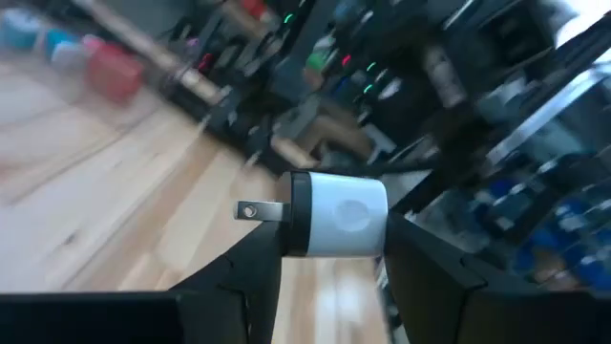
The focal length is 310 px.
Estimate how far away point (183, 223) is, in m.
0.38
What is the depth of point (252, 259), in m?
0.07
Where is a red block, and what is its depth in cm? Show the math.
Position in the image: (115, 71)
Endpoints: (101, 93), (127, 55)
Apparent span = √((127 - 101)² + (93 - 55)²) = 46 px
Physical span ≈ 6.5 cm
Depth = focal length × physical span / apparent span = 310 × 6.5 / 46 = 43.8 cm
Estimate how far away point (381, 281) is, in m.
0.58
